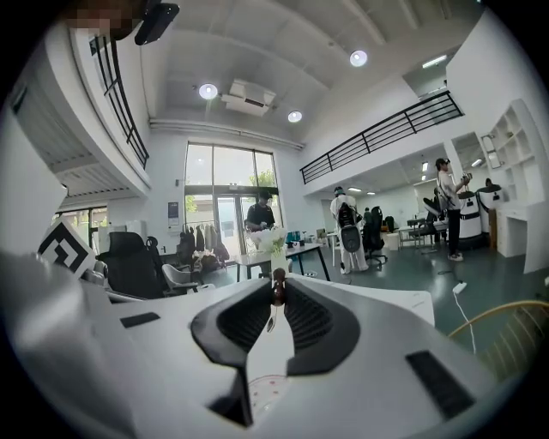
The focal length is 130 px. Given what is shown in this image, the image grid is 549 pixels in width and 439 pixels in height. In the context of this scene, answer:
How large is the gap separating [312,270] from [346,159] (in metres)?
3.761

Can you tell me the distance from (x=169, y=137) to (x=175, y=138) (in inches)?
8.41

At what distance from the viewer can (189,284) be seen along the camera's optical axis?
0.955 meters

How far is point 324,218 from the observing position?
6092mm

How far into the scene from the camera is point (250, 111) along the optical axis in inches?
142.67

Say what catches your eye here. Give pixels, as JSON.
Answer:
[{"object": "spoon", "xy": [276, 278]}]

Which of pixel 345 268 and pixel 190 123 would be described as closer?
pixel 345 268

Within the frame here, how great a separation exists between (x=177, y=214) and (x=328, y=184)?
4.993m

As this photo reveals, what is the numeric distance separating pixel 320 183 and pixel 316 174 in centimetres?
58.0

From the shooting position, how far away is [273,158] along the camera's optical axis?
215.48 inches

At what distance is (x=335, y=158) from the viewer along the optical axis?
14.001 feet

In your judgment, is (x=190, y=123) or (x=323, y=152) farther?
(x=323, y=152)

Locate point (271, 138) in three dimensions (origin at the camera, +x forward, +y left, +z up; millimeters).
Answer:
(4838, 275, 3243)

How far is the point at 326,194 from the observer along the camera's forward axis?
6.137 m

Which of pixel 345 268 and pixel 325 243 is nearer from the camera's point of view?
pixel 345 268

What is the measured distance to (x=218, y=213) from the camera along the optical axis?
4.079 meters

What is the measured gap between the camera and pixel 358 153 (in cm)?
350.6

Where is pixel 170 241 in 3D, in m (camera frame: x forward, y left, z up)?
(2.916, 2.948, -0.656)
